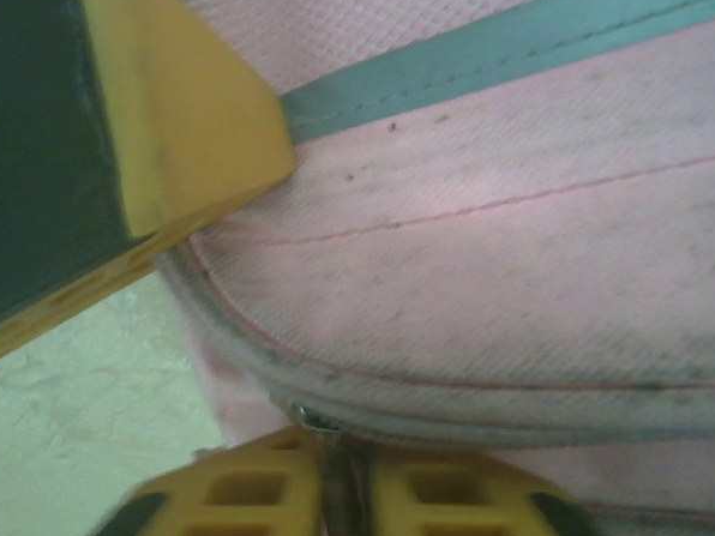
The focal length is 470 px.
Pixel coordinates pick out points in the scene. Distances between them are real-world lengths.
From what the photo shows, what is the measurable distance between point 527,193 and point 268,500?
0.067 metres

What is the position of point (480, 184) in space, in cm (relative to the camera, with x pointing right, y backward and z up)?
(2.2, -8.7, 1.5)

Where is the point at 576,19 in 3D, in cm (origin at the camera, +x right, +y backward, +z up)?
(3.6, -7.8, 4.1)

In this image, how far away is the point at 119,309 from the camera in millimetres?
192

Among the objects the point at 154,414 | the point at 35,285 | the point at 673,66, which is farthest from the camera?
the point at 154,414

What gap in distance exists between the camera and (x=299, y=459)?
0.239 ft

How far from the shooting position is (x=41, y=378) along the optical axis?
206 millimetres

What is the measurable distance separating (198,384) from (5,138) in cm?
14.4

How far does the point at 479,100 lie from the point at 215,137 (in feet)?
0.157

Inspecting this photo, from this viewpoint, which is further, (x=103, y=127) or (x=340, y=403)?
(x=340, y=403)

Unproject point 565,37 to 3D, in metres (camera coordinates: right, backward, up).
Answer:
(0.035, -0.079, 0.038)

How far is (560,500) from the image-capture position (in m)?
0.063

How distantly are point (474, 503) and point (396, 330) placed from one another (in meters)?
0.028

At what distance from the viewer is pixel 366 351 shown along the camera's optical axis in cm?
7.9

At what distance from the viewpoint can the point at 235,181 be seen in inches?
2.69

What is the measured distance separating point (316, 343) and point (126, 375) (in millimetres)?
143

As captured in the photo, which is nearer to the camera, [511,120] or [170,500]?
[170,500]

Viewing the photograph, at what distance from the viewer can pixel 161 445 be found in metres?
0.182

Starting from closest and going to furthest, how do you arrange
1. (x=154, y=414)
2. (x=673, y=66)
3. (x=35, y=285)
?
1. (x=35, y=285)
2. (x=673, y=66)
3. (x=154, y=414)

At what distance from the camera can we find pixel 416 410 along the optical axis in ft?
0.242

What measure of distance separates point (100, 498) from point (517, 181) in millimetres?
205

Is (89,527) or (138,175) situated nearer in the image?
(138,175)

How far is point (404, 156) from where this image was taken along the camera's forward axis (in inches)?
3.53
